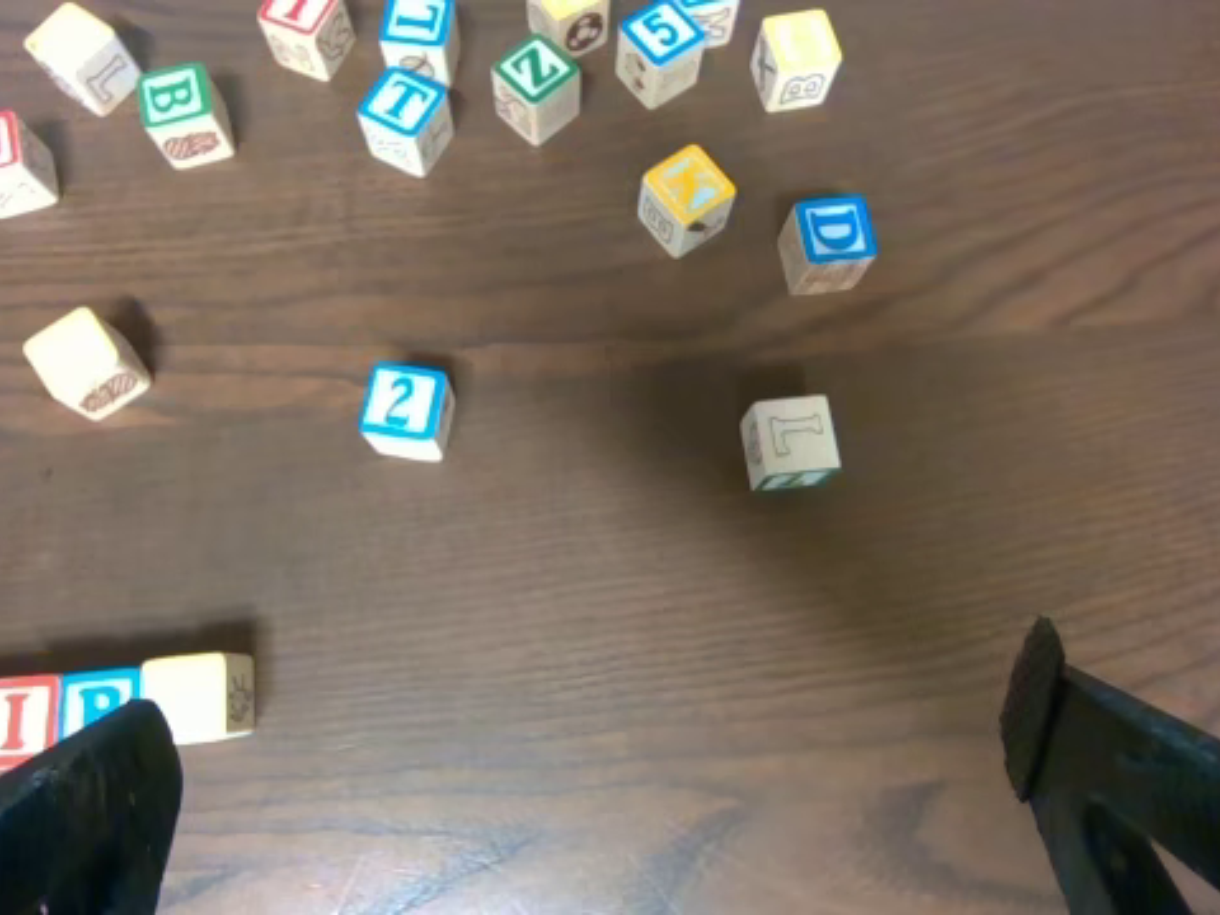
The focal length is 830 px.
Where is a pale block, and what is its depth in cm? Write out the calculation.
Position in the image: (194, 684)
Edge pixels: (196, 654), (196, 743)
Apparent size = 743 - 654 = 89 px
Real size ≈ 3.1 cm
Depth = focal length * real size / apparent size = 830 * 3.1 / 89 = 28.9 cm
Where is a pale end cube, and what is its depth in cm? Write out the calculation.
Position in the image: (789, 433)
Edge pixels: (746, 451), (834, 436)
Apparent size = sqrt((834 - 746)^2 + (451 - 436)^2) = 89 px
Real size ≈ 3.4 cm
Depth = focal length * real size / apparent size = 830 * 3.4 / 89 = 31.7 cm
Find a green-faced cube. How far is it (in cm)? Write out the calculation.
Position in the image: (535, 74)
Edge pixels: (504, 57), (569, 121)
Apparent size = sqrt((569 - 504)^2 + (121 - 57)^2) = 91 px
Real size ≈ 4.0 cm
Depth = focal length * real size / apparent size = 830 * 4.0 / 91 = 36.5 cm
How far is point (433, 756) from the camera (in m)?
0.319
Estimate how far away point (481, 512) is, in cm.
34.5
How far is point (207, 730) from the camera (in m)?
0.292
